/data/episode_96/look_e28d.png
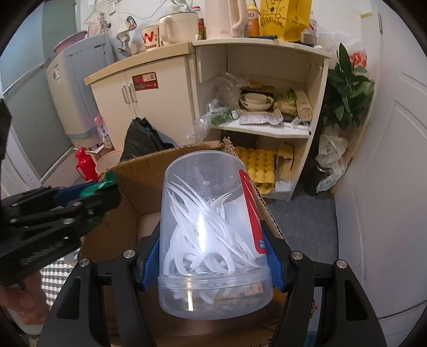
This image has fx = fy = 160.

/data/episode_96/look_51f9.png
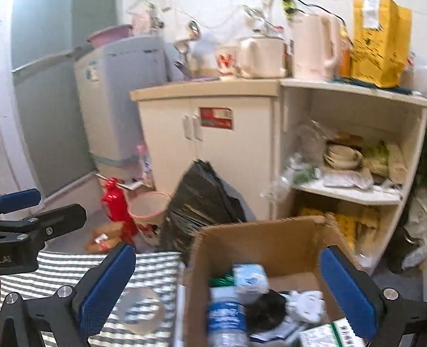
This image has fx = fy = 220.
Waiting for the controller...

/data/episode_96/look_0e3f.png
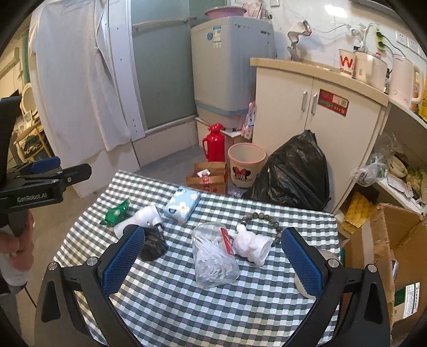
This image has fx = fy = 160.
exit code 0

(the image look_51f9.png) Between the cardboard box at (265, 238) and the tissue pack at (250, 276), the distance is 6.9cm.
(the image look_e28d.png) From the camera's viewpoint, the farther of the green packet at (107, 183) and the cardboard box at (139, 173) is the cardboard box.
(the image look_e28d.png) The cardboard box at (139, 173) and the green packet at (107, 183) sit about 15.0cm from each other.
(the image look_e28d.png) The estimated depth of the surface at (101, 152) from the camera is 99.5cm.
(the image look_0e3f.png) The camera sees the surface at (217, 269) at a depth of 21.1cm.
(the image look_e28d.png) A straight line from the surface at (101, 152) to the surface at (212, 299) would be 126.7cm long.
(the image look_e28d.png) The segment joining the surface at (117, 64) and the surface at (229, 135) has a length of 79.2cm.
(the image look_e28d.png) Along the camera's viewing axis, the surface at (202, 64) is 52.4cm out.
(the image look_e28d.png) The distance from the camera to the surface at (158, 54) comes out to 46.7cm.
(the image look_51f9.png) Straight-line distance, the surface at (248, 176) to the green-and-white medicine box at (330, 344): 68.7cm.
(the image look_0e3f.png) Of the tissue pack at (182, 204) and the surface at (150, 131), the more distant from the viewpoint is the surface at (150, 131).
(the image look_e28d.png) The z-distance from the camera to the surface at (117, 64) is 53.0cm.
